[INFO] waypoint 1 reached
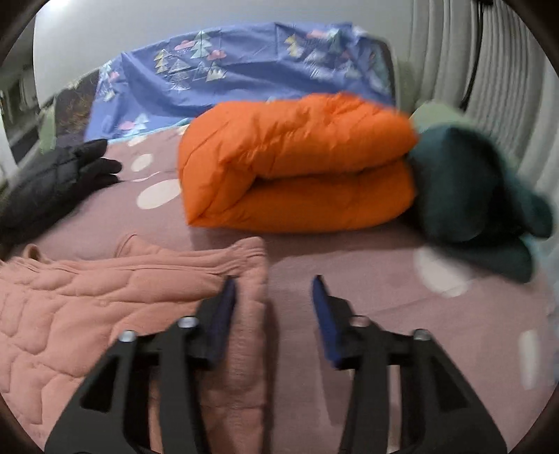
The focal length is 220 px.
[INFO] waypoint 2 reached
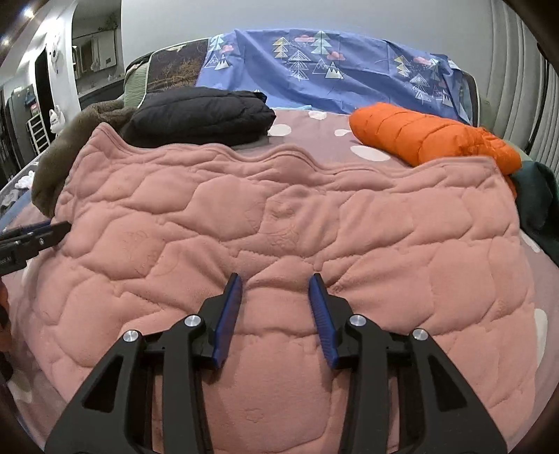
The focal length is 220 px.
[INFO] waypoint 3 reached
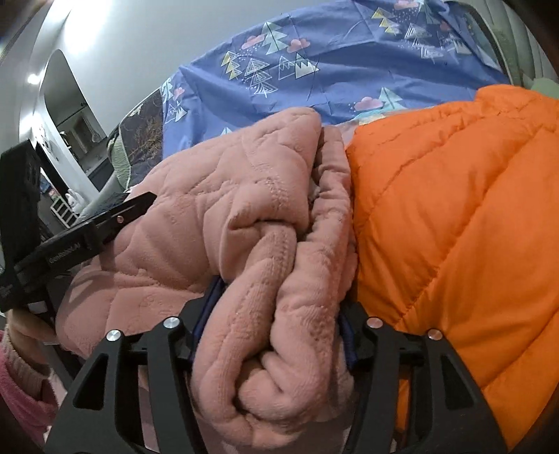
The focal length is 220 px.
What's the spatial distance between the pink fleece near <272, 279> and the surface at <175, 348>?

About 4.4 centimeters, straight-line.

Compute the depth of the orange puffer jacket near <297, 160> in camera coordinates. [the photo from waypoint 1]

Its depth is about 16.0 centimeters.

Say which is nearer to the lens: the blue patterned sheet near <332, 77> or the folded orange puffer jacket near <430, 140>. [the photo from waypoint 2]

It looks like the folded orange puffer jacket is nearer.

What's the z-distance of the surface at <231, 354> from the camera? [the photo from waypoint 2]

Close to 7.3 centimeters.

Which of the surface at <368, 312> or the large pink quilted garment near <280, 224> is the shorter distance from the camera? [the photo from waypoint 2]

Should be the surface at <368, 312>.

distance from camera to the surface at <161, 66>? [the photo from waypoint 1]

Approximately 66.1 centimeters.

